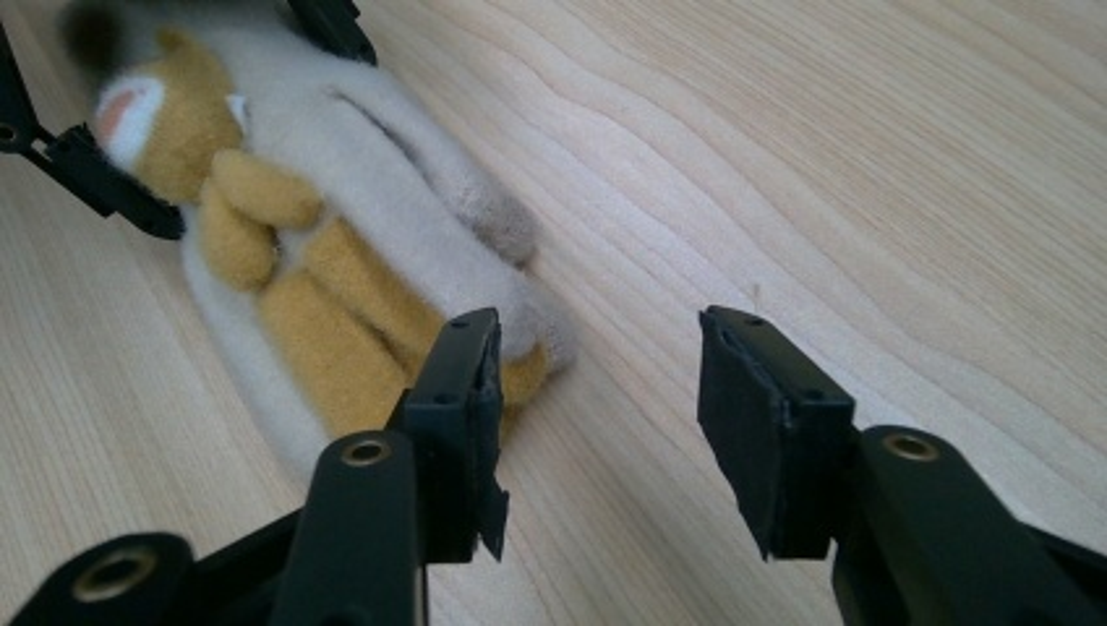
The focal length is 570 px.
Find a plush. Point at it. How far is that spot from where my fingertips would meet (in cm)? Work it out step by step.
Where the fingertips would meet: pixel (597, 345), depth ≈ 11.2 cm
Plush: pixel (358, 238), depth ≈ 14.4 cm
Ahead = object depth − fingertip depth = 14.4 − 11.2 = 3.2 cm
Right of the fingertips ≈ -5.8 cm
Down from the fingertips ≈ -2.5 cm
Distance = √(ahead² + right² + down²) = √(3.2² + (-5.8)² + (-2.5)²) = 7.1 cm
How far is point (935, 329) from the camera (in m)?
0.15
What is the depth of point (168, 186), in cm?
14.4
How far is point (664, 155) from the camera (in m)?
0.18
